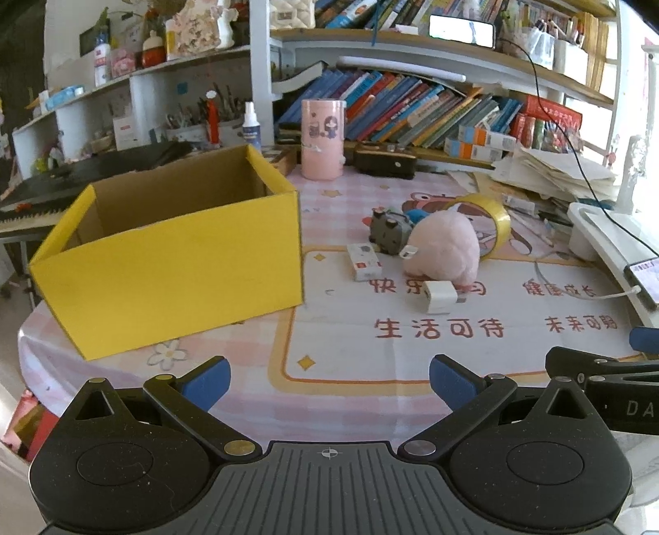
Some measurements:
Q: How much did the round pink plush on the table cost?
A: Can't tell from the photo.
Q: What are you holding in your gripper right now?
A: Nothing; my gripper is open and empty.
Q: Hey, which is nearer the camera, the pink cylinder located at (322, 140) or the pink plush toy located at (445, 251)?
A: The pink plush toy.
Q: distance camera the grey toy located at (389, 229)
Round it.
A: Around 35 cm.
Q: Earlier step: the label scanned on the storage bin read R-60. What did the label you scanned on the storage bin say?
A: The label on the storage bin read R-60.
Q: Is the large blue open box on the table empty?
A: The large open box on the table is yellow, not blue, and its visible interior looks empty.
